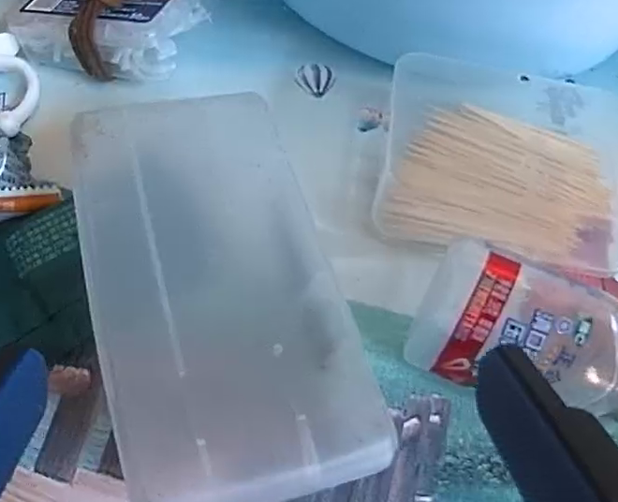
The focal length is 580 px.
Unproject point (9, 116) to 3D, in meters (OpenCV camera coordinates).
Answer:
(-0.114, -0.050, 0.194)

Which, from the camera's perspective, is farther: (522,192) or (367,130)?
(367,130)

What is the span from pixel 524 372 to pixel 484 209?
0.303ft

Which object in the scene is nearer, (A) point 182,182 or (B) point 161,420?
(B) point 161,420

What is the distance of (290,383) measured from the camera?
12.4 centimetres

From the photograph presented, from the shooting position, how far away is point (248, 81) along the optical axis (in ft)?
0.713

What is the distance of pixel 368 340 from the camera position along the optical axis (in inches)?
6.56

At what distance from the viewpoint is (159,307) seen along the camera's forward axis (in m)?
0.128

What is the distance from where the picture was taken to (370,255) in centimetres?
18.1

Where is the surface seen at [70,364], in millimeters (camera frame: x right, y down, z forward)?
(-69, 35, 157)

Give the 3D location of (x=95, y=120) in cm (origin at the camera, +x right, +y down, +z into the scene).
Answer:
(-6.0, -3.6, 15.0)

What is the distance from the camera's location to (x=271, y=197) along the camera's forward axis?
145 mm

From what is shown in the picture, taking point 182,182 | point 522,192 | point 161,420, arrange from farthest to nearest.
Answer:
point 522,192 → point 182,182 → point 161,420

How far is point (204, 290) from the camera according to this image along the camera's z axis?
0.131 m

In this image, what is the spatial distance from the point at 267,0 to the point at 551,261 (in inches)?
6.61

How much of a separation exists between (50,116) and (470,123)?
0.159 meters

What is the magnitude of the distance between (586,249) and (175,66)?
0.172 m

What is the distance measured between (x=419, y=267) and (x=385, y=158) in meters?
0.043

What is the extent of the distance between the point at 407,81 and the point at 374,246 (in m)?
0.074

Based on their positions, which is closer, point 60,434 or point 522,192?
point 60,434

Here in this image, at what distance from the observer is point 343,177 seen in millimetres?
196

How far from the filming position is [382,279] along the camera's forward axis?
0.177 metres

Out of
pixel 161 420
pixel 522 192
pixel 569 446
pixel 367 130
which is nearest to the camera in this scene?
pixel 569 446
